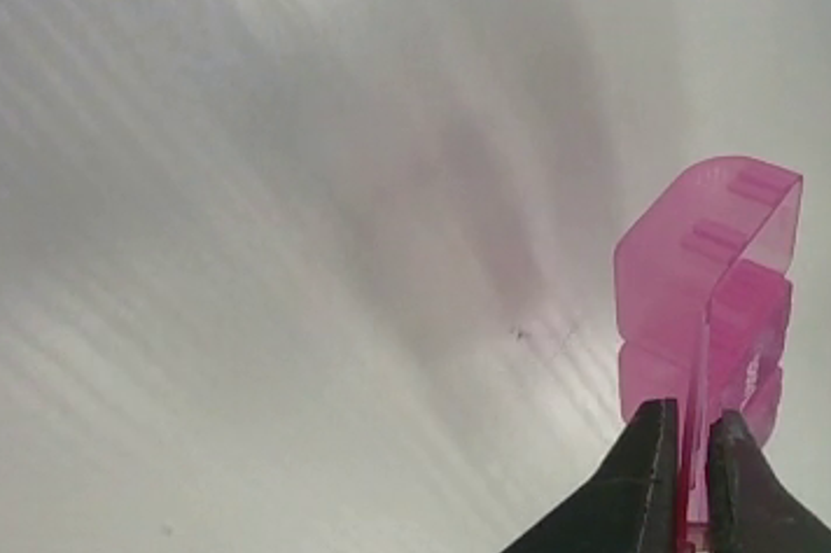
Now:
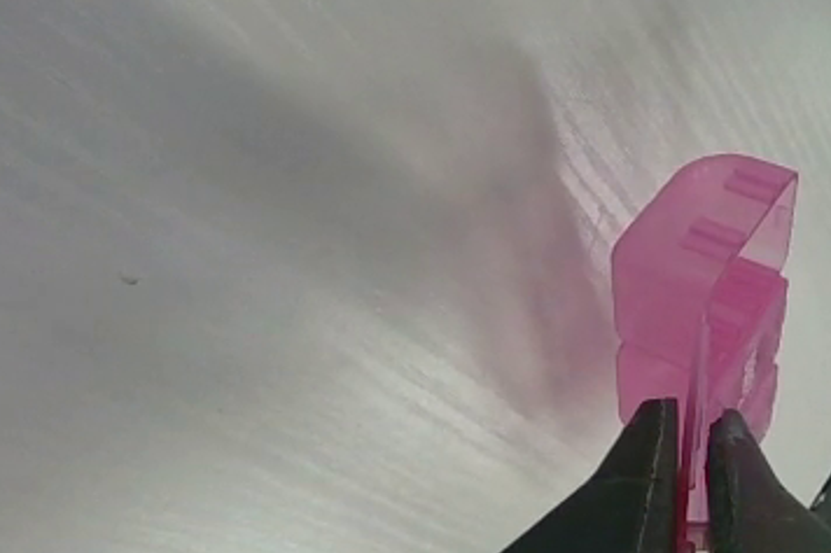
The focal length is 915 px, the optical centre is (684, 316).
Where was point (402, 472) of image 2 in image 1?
out of view
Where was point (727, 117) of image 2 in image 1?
hidden
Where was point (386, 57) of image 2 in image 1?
[379, 387]
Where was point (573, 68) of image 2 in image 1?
[521, 394]
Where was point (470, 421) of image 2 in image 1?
out of view
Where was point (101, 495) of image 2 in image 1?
out of view
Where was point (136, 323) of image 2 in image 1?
out of view
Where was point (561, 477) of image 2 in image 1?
out of view
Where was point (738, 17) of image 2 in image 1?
hidden
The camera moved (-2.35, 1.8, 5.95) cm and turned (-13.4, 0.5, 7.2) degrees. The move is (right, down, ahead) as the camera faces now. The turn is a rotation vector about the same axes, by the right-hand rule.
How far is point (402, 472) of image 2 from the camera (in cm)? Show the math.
In image 1: out of view, so can't triangulate
Depth ≈ 18.7 cm
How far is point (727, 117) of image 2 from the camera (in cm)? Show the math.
In image 1: hidden, so can't triangulate
Depth ≈ 22.3 cm
